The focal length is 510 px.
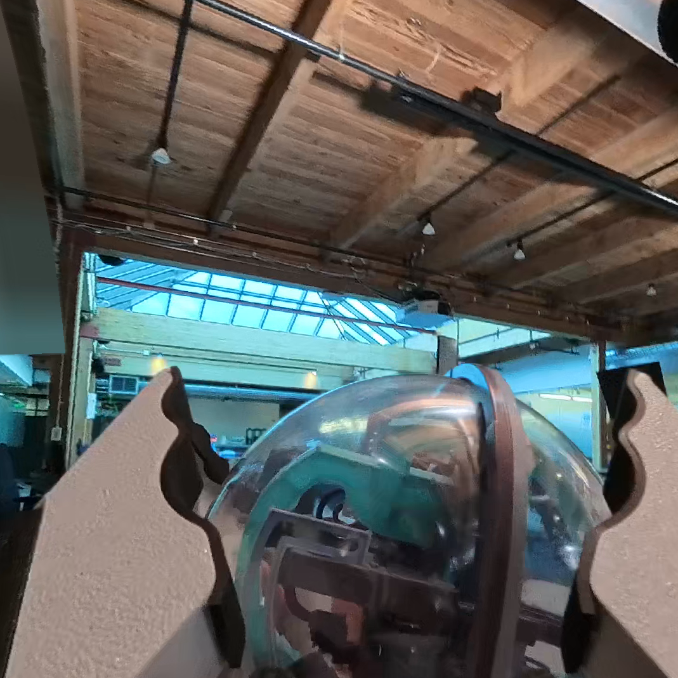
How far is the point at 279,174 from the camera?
4.953 metres

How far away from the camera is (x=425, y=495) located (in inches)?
5.41

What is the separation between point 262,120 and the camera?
4020mm

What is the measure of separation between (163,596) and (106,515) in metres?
0.021

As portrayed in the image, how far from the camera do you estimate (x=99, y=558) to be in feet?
0.248

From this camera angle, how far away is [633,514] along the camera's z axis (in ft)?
0.240

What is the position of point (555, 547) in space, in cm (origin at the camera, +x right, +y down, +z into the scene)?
(6.2, 6.0, 13.2)

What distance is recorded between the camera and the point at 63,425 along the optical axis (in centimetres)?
499.6

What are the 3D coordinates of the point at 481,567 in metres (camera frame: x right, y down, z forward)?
(0.036, 0.057, 0.117)

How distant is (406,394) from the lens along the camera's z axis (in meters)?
0.169

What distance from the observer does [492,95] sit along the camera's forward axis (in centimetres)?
336.9

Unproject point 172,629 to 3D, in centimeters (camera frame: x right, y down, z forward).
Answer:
(-2.1, 3.7, 6.4)

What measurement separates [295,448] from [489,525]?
6.9 cm

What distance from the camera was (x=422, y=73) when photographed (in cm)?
356.2
